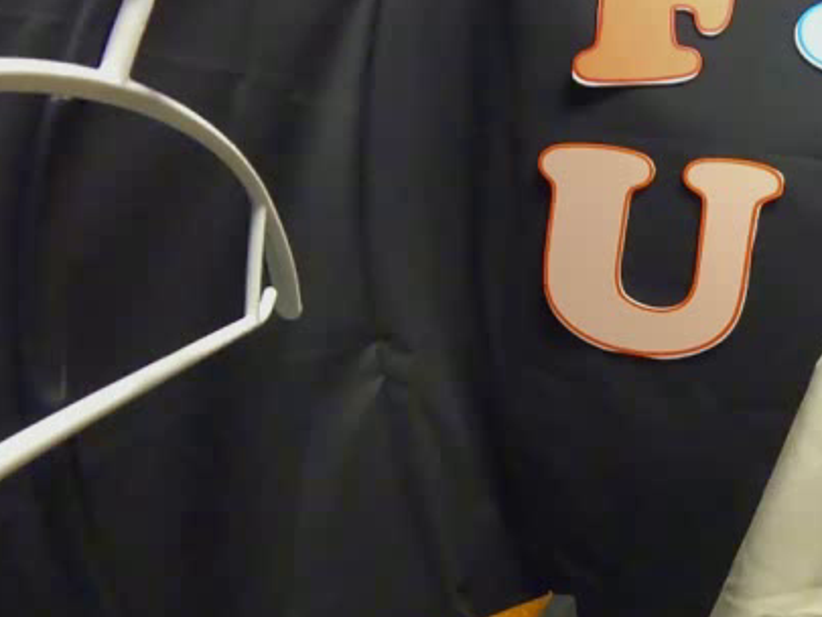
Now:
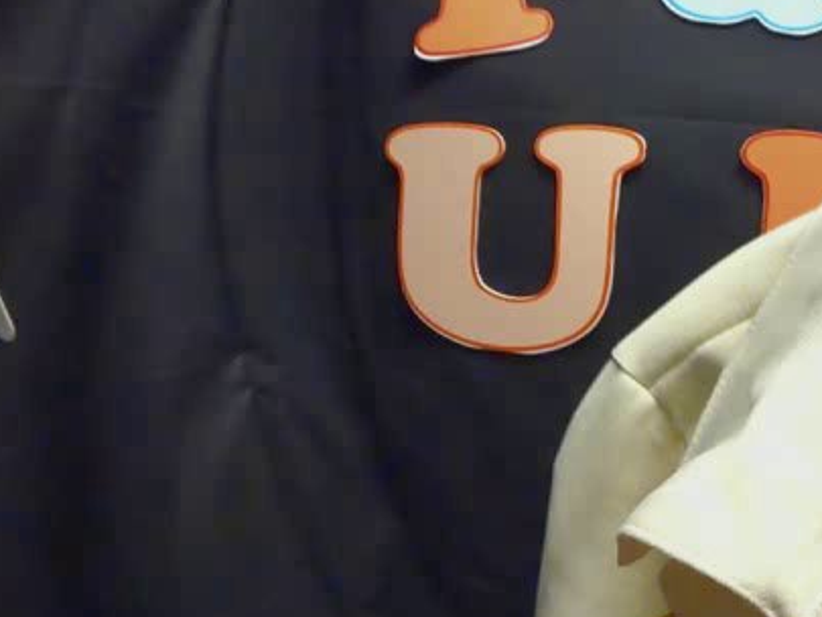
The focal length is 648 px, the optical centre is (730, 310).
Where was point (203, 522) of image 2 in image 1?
[327, 495]
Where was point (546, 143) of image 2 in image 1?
[694, 171]
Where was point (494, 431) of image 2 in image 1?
[616, 426]
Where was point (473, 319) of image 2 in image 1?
[613, 325]
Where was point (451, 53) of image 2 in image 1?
[608, 81]
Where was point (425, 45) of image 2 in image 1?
[583, 71]
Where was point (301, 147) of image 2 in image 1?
[449, 153]
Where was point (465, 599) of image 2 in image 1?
[564, 579]
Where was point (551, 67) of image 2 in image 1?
[695, 102]
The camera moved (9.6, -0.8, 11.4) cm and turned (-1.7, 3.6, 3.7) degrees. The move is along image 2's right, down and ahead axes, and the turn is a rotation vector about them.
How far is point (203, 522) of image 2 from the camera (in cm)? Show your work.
In image 1: (327, 495)
Lens distortion: too large to triangulate
Estimated depth ≈ 56.2 cm
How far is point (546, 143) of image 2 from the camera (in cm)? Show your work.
In image 1: (694, 171)
Lens distortion: too large to triangulate
Estimated depth ≈ 70.2 cm
